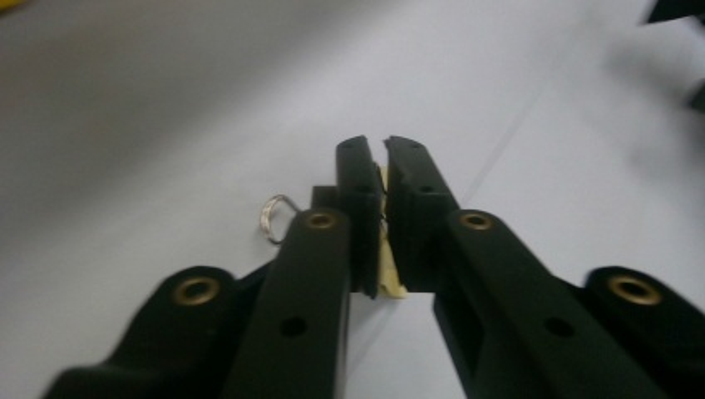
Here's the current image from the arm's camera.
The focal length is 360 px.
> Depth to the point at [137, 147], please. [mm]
About 121 millimeters from the camera.
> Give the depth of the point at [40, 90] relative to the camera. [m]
Roughly 0.117 meters.
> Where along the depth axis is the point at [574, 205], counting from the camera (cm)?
That's 19.5 centimeters.
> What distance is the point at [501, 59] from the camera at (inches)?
8.6 inches.
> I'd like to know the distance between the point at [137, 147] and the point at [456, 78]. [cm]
My estimate is 15.6 centimeters.
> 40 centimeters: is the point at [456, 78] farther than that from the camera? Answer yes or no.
no
